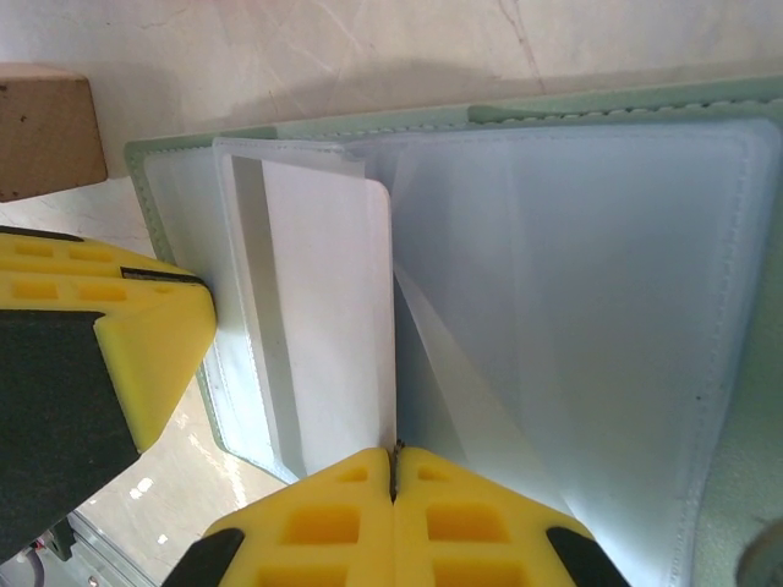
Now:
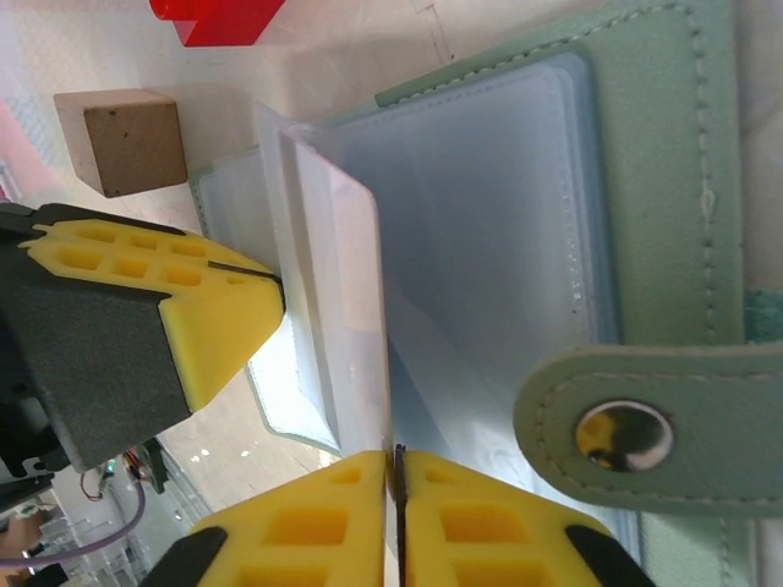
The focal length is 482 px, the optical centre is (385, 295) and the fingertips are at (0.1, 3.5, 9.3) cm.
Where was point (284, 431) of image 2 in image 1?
[241, 455]
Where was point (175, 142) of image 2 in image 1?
[90, 129]
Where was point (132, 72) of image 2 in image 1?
[18, 43]
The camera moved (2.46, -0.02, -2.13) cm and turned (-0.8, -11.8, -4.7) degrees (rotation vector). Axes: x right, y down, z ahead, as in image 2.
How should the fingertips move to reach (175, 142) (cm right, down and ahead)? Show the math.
In image 1: (90, 129)
Lens distortion: small
Without the rotation = (90, 129) rotated by (0.8, 11.8, 4.7) degrees = (225, 119)
Parallax in x = 225 - 175 = 50 px
Pixels from centre = 225 - 385 = -160 px
Depth = (focal length * move right - pixels from centre * move ahead) / parallax = (482 * 2.46 - (-160) * (-2.13)) / 50 = (1185.72 - 340.8) / 50 = 844.92 / 50 = 16.9 cm
Right of the camera = (x - centre x) * depth / focal length = (175 - 385) * 16.9 / 482 = -7.4 cm
Down from the camera = (y - centre y) * depth / focal length = (142 - 295) * 16.9 / 482 = -5.4 cm
From the fingertips = (right, down, depth) - fingertips = (-7.4, -5.4, 16.9) - (0.1, 3.5, 9.3) = (-7.5, -8.9, 7.6) cm
Between the fingers? no
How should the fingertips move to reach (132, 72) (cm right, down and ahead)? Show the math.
In image 1: (18, 43)
Lens distortion: small
Without the rotation = (18, 43) rotated by (0.8, 11.8, 4.7) degrees = (172, 42)
Parallax in x = 172 - 132 = 40 px
Pixels from centre = 172 - 385 = -213 px
Depth = (focal length * move right - pixels from centre * move ahead) / parallax = (482 * 2.46 - (-213) * (-2.13)) / 40 = (1185.72 - 453.69) / 40 = 732.03 / 40 = 18.3 cm
Right of the camera: about -9.7 cm
Down from the camera: about -8.6 cm
From the fingertips = (right, down, depth) - fingertips = (-9.7, -8.6, 18.3) - (0.1, 3.5, 9.3) = (-9.8, -12.1, 9.0) cm
Between the fingers? no
